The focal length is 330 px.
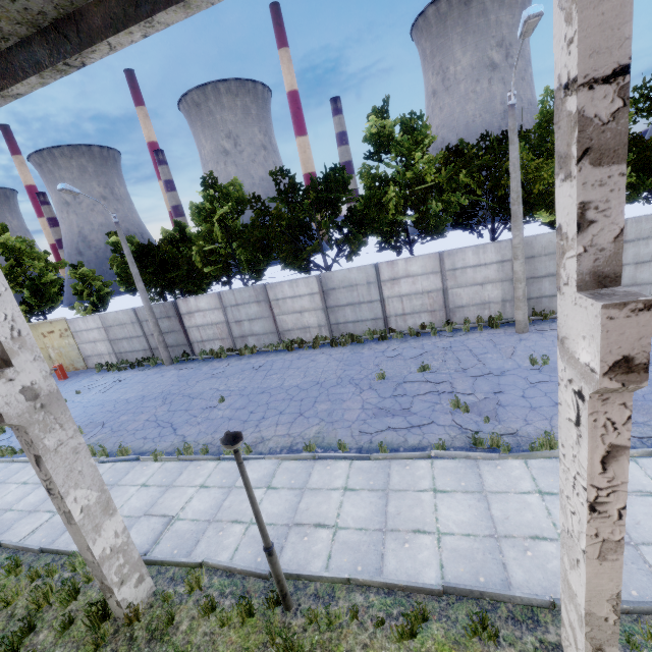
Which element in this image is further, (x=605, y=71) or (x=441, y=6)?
(x=441, y=6)

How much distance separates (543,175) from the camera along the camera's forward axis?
15906 mm

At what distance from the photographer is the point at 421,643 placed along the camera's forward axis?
4613mm

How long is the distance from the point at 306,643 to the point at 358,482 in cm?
320

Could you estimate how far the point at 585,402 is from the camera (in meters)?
2.73

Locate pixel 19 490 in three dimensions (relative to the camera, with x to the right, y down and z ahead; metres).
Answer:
(-9.76, 5.24, 10.39)

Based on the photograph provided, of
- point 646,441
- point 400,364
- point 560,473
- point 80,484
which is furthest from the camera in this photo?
point 400,364

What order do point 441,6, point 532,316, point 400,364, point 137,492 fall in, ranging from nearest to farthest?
1. point 137,492
2. point 400,364
3. point 532,316
4. point 441,6

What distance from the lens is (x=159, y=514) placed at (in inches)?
315

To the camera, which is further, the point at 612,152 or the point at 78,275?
the point at 78,275

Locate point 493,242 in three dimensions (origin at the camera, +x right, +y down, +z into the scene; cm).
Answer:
(747, -370, 1454)

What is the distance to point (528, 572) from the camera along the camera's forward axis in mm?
5184

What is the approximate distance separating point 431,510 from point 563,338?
5.11 metres

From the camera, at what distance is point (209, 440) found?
10852mm

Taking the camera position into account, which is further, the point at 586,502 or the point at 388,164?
the point at 388,164

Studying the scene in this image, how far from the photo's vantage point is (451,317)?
16000mm

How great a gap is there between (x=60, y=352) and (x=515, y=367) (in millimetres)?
28204

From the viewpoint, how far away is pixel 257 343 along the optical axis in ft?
62.8

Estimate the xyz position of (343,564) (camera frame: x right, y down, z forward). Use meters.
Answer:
(0.32, 4.34, 5.92)

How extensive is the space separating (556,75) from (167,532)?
9931 mm

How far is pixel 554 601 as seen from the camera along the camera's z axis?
463cm

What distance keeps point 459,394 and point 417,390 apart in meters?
1.36

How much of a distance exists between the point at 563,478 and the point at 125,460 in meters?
11.9
